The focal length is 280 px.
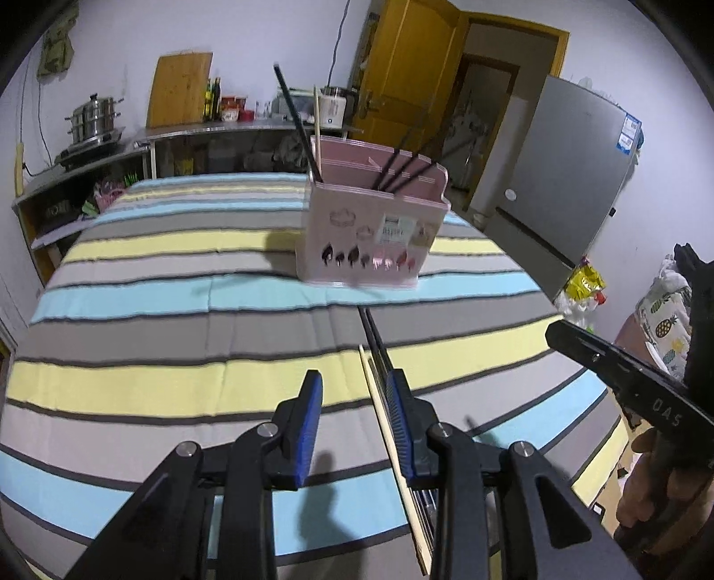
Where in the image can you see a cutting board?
(179, 87)

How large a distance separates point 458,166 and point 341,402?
4.061 meters

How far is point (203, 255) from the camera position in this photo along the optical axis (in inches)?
11.05

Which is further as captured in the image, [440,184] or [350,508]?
[440,184]

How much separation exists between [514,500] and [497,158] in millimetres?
3280

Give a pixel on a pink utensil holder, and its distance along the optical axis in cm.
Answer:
[373,228], 26.0 cm

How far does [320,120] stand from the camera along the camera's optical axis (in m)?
1.192

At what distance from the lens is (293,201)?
1.403ft

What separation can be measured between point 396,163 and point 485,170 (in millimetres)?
3033

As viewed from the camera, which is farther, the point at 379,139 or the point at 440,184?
the point at 379,139

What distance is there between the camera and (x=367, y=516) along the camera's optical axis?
0.139 metres

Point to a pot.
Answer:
(92,123)

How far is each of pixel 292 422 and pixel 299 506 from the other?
0.337 ft

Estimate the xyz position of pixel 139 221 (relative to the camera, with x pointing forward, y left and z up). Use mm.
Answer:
(304, 319, 128)

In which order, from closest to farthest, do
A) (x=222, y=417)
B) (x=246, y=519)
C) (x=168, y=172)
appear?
(x=246, y=519) → (x=222, y=417) → (x=168, y=172)

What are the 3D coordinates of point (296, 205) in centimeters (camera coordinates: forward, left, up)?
(41.1, 9.1, 16.1)

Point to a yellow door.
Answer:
(402, 67)

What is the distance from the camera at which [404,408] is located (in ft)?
0.301

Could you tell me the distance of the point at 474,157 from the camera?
330.9cm

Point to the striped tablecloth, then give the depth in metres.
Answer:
(179,290), 0.236 metres

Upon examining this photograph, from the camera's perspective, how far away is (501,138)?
225.4 centimetres

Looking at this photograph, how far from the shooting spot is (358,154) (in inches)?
11.25

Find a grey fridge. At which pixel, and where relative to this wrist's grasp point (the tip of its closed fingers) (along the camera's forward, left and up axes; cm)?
[567,179], offset (66.2, -89.6, 57.0)
